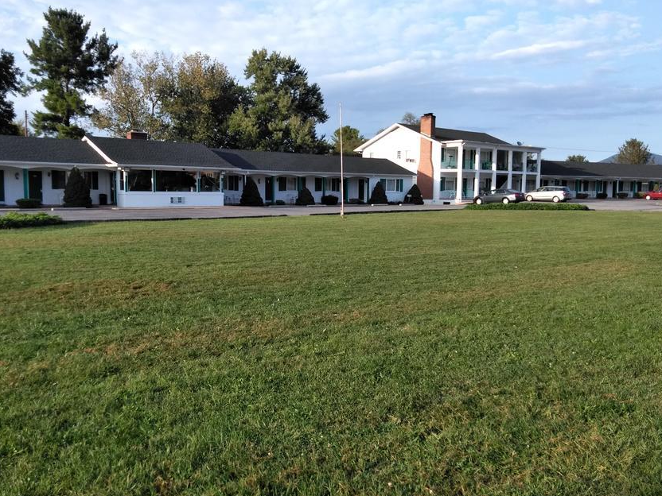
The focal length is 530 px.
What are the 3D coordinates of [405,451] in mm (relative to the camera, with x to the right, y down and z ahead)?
(453, 1248, 3278)

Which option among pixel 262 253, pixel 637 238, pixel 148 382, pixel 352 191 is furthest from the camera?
pixel 352 191

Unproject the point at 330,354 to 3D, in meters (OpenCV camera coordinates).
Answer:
(-0.01, 1.02, 5.02)

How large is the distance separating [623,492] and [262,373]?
2.67 m

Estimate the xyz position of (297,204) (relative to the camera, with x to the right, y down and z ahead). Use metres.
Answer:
(-2.63, -3.44, 41.44)

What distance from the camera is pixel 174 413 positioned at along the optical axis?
12.1 feet

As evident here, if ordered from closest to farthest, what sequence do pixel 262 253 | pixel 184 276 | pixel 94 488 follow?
1. pixel 94 488
2. pixel 184 276
3. pixel 262 253

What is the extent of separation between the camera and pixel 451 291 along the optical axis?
801 centimetres

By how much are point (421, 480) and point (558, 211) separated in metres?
34.6

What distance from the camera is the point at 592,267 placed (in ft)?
34.8

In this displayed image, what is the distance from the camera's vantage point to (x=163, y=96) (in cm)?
5188

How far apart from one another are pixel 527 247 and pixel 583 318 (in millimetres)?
7505

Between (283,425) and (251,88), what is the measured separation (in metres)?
59.1

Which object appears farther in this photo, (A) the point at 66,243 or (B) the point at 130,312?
(A) the point at 66,243

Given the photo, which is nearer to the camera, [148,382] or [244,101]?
[148,382]

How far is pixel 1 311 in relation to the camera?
6.20 metres

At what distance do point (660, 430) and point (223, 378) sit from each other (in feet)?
10.4

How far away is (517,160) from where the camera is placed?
5868 cm

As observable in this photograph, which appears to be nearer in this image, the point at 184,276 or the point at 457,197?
the point at 184,276

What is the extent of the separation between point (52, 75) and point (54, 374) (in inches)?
2084

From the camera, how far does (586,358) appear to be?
505 centimetres

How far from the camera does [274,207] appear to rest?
119 ft

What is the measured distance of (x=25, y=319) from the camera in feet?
19.5
